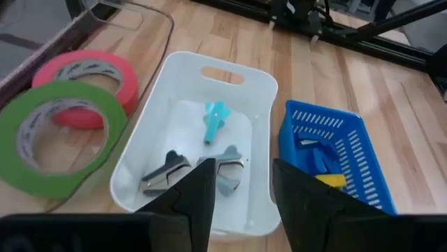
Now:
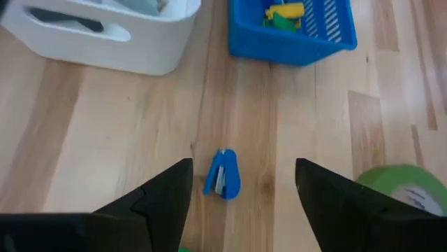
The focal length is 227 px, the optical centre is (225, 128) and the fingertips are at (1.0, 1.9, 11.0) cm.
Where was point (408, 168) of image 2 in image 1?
out of view
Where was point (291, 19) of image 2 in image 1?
[335, 187]
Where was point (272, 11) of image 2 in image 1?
[318, 180]
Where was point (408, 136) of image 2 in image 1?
out of view
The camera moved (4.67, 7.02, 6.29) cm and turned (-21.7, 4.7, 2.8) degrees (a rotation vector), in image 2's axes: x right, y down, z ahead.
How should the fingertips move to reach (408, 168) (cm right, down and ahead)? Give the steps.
Match in image 1: out of view, so can't triangulate
Depth: about 22.2 cm
Right of the camera: about 18.2 cm
Down from the camera: about 4.0 cm
Offset = (right, down, depth) - fingertips = (18.2, 4.0, 22.2) - (1.0, 1.9, 11.0) = (17.2, 2.1, 11.2) cm
Would closing now pinch that exact spot? no
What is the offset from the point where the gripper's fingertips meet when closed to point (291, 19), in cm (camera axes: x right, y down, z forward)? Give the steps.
Match in image 1: (335, 187)
Lens distortion: small
Without the rotation = (335, 187) rotated by (21.7, -4.7, -2.8) degrees = (311, 94)
Parallax in y = 94 - 19 = 75 px
Pixels from centre = 94 - 128 = -34 px
Depth = (focal length * move down - pixels from centre * move ahead) / parallax = (227 * 7.02 - (-34) * 6.29) / 75 = (1593.54 - (-213.86)) / 75 = 1807.4 / 75 = 24.1 cm
Right of the camera = (x - centre x) * depth / focal length = (291 - 225) * 24.1 / 227 = 7.0 cm
Down from the camera = (y - centre y) * depth / focal length = (19 - 128) * 24.1 / 227 = -11.6 cm
Offset = (right, down, depth) - fingertips = (7.0, -11.6, 24.1) - (1.0, 1.9, 11.0) = (6.0, -13.5, 13.1) cm
Would closing now pinch that exact spot? no
